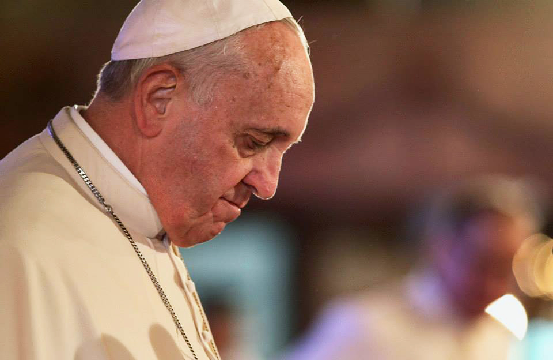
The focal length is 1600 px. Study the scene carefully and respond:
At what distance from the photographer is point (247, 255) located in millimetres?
12812

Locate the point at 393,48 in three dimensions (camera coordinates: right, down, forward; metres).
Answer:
(0.94, -1.06, 12.91)

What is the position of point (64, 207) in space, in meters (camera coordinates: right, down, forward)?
(-0.54, 0.07, 4.06)

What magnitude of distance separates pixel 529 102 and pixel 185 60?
8824 millimetres

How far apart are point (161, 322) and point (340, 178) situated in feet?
29.2

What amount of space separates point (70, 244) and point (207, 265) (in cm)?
881

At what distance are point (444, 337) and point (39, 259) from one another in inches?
172

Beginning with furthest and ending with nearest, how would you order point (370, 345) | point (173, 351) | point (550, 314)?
point (550, 314)
point (370, 345)
point (173, 351)

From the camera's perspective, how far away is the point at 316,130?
1286 cm

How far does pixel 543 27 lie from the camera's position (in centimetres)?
1203

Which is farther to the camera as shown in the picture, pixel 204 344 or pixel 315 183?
pixel 315 183

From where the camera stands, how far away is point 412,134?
13055mm

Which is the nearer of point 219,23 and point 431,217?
point 219,23

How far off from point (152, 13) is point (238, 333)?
780 cm

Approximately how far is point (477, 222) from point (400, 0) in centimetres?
509

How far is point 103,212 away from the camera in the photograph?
4.37 metres

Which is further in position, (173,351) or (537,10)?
(537,10)

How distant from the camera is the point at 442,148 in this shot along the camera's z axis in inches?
506

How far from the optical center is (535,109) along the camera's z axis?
12.9 metres

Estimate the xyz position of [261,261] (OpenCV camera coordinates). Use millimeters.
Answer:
(-118, 651, 12891)

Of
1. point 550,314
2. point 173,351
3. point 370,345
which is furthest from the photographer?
point 550,314

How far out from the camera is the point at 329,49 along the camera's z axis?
12414mm

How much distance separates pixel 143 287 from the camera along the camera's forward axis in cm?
433
